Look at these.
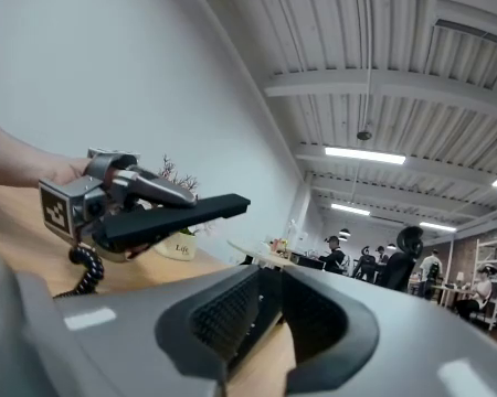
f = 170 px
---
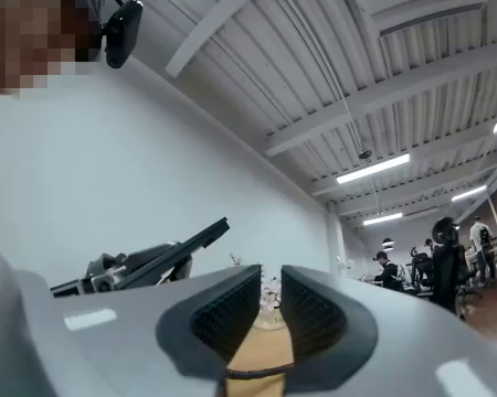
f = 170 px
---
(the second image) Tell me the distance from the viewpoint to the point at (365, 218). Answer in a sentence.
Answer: From the lens, the point at (365, 218) is about 14.2 ft away.
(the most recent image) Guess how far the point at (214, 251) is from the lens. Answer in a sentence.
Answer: The range from the camera to the point at (214, 251) is 5.3 ft.
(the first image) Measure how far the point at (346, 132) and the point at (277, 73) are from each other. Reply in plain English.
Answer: Straight-line distance, the point at (346, 132) to the point at (277, 73): 5.2 ft.
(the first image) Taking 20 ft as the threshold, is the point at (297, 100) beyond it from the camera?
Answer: No.
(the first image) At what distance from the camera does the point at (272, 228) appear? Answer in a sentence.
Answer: The point at (272, 228) appears at a camera distance of 11.5 ft.
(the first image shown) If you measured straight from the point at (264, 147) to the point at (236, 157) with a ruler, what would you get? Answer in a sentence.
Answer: The distance from the point at (264, 147) to the point at (236, 157) is 2.2 ft.
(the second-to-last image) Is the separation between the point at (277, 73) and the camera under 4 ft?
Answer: No.
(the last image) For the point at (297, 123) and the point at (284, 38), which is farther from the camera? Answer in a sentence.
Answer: Given the point at (297, 123) and the point at (284, 38), the farther one from the lens is the point at (297, 123).
